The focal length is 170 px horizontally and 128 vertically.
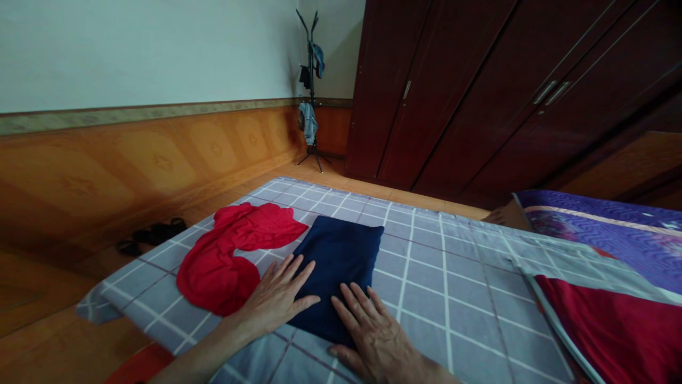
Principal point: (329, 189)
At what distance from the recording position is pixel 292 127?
6.453ft

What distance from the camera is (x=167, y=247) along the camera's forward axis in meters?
0.405

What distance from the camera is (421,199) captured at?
1.615 metres

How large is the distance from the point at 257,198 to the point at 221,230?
0.195 m

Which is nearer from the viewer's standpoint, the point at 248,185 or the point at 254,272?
the point at 254,272

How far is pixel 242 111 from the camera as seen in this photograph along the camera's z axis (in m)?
1.442

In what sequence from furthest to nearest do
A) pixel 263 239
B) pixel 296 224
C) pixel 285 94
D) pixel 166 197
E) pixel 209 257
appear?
pixel 285 94 > pixel 166 197 > pixel 296 224 > pixel 263 239 > pixel 209 257

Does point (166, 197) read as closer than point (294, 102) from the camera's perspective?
Yes

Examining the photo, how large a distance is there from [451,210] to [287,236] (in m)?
1.480

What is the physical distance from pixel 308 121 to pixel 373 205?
144.7 cm

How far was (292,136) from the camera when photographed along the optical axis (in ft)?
6.667

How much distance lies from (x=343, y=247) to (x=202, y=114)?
157.8 cm

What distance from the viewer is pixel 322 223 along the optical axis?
0.460 m

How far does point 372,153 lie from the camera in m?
1.589

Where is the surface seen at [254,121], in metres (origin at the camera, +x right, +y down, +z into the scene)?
(-0.710, -0.860, 1.574)

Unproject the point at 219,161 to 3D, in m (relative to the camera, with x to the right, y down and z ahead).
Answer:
(-0.998, -0.342, 1.499)

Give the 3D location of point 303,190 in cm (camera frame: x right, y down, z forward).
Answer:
(-9.8, 0.3, 61.5)

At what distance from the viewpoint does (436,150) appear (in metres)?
1.330

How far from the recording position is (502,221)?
3.237 ft

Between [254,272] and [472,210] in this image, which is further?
[472,210]

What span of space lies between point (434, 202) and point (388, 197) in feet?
1.333

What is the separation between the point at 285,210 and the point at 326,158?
1.978 metres

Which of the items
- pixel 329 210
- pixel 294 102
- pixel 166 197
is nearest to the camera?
pixel 329 210
